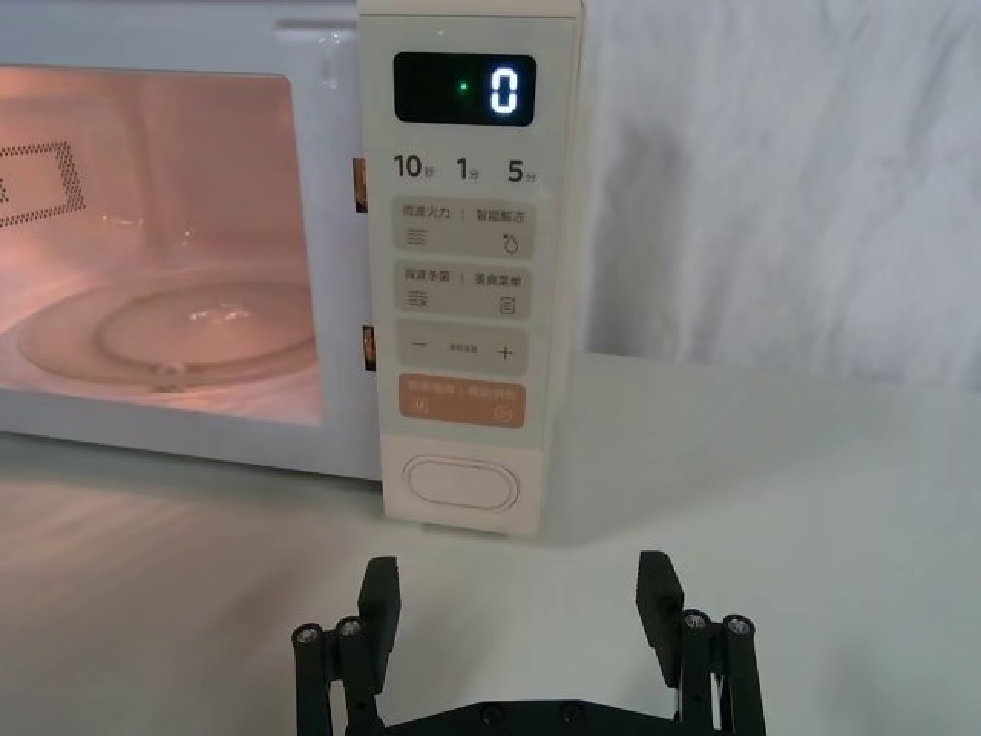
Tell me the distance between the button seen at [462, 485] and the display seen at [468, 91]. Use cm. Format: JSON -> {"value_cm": 17.6}
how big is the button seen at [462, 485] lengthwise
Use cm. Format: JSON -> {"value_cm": 5.6}
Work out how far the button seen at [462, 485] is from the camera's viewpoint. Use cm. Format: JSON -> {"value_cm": 29.7}
